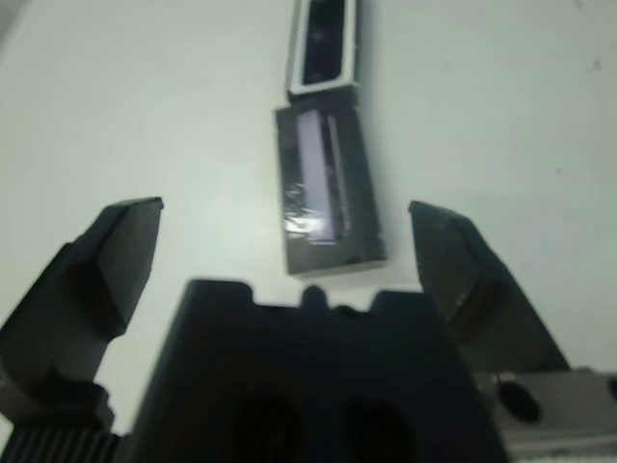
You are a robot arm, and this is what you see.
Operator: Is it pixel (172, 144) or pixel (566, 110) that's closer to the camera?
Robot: pixel (566, 110)
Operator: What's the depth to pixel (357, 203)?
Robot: 153 millimetres
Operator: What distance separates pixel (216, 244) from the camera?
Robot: 204 millimetres
